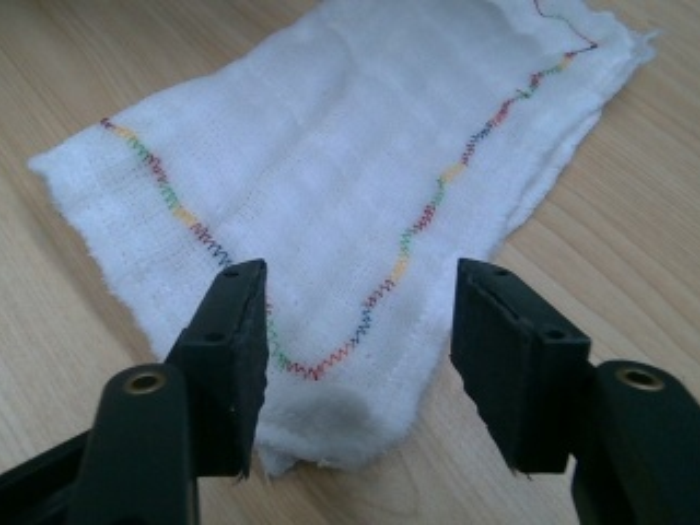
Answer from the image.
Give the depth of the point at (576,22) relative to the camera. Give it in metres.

0.272 m.

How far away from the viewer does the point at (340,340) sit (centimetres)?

14.9 cm.

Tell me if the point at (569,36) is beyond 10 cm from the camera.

Yes.

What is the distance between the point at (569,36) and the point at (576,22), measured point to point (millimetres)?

17 mm.

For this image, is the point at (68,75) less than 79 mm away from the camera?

No.

